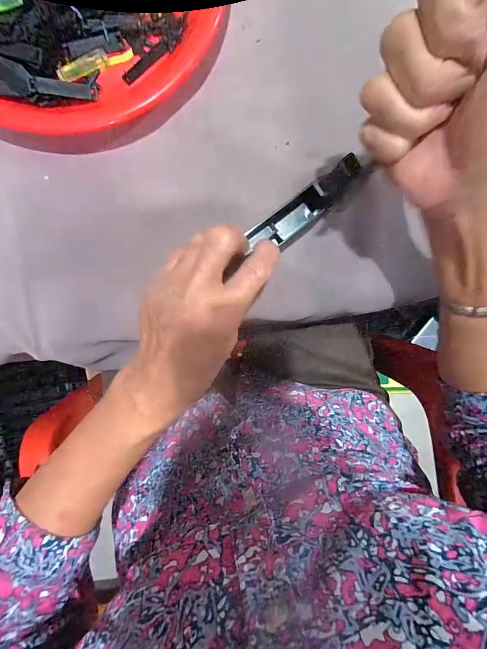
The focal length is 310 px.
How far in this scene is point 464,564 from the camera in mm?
172

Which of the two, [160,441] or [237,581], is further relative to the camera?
[160,441]

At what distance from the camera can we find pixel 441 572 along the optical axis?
16.9 cm

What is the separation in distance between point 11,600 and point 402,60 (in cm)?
38.0

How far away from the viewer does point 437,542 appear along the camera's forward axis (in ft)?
0.608

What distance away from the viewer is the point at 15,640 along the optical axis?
0.668 ft

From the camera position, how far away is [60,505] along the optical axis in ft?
0.716

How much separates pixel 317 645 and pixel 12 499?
213mm

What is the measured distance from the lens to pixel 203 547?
0.663ft

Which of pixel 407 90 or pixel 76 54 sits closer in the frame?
pixel 407 90

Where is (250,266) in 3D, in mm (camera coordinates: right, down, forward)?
(5, -38, 204)

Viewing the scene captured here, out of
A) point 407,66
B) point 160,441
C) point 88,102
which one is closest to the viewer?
point 407,66

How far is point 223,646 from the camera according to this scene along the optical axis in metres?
0.151

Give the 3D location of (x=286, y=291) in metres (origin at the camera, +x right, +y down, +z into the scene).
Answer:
(0.039, -0.029, 0.281)

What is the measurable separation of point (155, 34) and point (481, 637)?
1.388 ft

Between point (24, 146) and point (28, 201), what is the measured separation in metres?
0.041

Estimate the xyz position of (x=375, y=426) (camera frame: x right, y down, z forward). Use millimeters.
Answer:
(141, 109, 336)

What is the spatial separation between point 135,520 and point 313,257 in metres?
0.306

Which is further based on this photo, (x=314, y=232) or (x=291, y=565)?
(x=314, y=232)

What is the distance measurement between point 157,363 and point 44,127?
0.209m

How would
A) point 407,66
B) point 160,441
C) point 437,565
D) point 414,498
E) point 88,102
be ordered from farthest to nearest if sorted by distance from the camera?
point 160,441 > point 88,102 > point 414,498 > point 437,565 > point 407,66

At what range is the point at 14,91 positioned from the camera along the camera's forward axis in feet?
0.765

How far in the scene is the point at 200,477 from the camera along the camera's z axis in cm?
27.6
